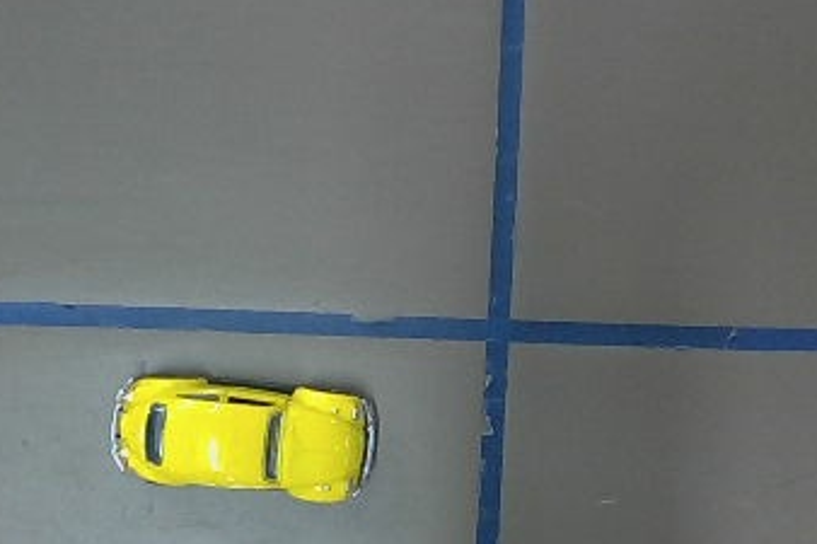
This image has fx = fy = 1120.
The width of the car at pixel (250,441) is 4.3 cm.
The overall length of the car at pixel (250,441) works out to 11.2 cm.
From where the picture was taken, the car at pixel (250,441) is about 46.4 cm away.
